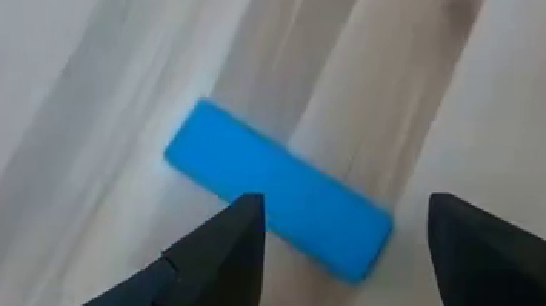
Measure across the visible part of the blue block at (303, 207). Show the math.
True span ≈ 7.5 cm
Edge pixels: (178, 129), (379, 255)
Span in the image = √((379 - 178)² + (255 - 129)²) = 237 px
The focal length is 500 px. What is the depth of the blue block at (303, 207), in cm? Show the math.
Depth = focal length × true span / span in the image = 500 × 7.5 / 237 = 15.8 cm
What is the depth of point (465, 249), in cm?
8.5
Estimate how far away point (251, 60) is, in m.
0.182
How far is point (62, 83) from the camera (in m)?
0.181
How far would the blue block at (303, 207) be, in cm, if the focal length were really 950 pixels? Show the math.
Depth = focal length × true span / span in the image = 950 × 7.5 / 237 = 30.1 cm
